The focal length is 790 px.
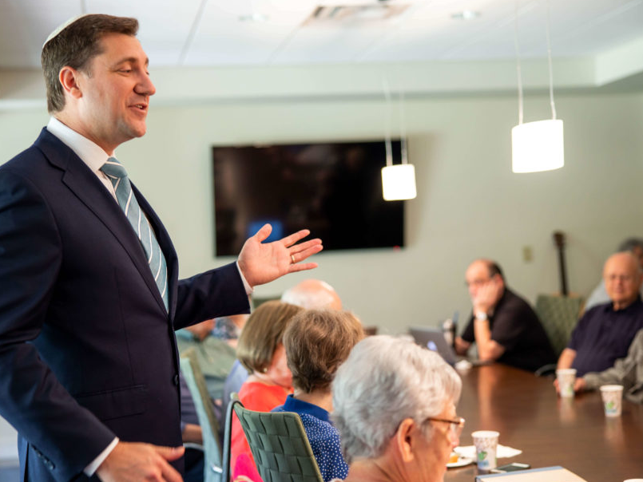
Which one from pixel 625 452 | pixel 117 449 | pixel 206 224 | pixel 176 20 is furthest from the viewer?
pixel 206 224

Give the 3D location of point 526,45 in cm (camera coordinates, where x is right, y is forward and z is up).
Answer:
(138, 536, 132)

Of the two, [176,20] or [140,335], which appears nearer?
[140,335]

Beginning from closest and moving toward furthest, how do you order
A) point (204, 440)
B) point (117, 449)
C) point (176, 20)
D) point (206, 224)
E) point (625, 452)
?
point (117, 449) < point (625, 452) < point (204, 440) < point (176, 20) < point (206, 224)

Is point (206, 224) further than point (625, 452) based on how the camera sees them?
Yes

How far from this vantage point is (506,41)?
17.1ft

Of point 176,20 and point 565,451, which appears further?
point 176,20

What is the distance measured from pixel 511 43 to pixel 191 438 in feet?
11.1

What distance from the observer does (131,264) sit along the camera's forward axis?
1340 mm

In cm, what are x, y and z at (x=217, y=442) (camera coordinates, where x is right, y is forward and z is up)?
(-37, 282, -72)

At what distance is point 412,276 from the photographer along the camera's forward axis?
6152 mm

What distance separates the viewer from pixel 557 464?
7.21 feet

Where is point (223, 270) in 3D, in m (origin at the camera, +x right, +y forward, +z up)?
(-0.21, 1.71, -0.07)

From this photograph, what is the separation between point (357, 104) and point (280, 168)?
31.1 inches

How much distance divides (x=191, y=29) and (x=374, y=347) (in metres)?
3.47

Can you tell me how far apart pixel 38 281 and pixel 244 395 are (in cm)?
132

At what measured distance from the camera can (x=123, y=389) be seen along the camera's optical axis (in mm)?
1309

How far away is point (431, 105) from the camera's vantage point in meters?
6.12

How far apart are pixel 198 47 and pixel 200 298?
140 inches

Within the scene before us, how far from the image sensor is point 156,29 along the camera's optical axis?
4407 millimetres

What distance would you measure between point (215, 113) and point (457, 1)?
7.50 ft

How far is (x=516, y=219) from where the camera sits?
20.5ft

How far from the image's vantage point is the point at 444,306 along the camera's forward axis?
243 inches
